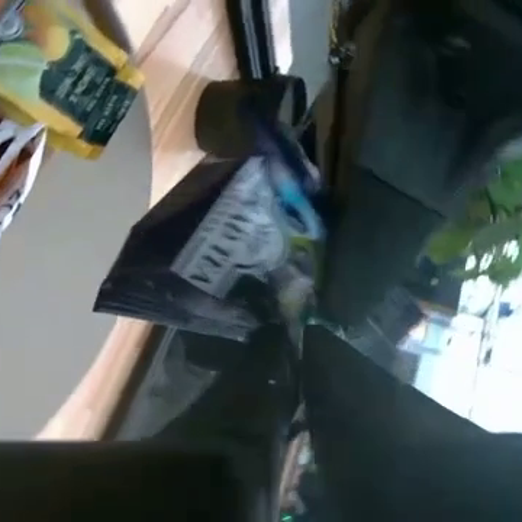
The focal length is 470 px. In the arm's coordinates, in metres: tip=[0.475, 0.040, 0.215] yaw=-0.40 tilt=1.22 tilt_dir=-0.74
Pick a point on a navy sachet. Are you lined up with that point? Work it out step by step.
Navy sachet: pixel (215, 253)
Going straight down, the gripper lands at: (238, 326)
Error right in the picture: about 0.005 m (as if seen from straight overhead; perspective puts the point's pixel left of the landing spot)
Error up in the picture: about 0.017 m
Picture right, in the arm's axes = (cos(yaw), sin(yaw)) = (cos(-0.40), sin(-0.40)) = (0.921, -0.389)
Picture up, in the arm's axes = (-sin(yaw), cos(yaw)) = (0.389, 0.921)
Move = error right * picture right + error up * picture up = 0.005 * (0.921, -0.389) + 0.017 * (0.389, 0.921) = (0.011, 0.014) m
Goal = tip + move = (0.475, 0.040) + (0.011, 0.014) = (0.486, 0.054) m
Distance to move = sqrt(0.011^2 + 0.014^2) = 0.018 m
Lined up (within 0.02 m)? 0.018 < 0.02, so yes
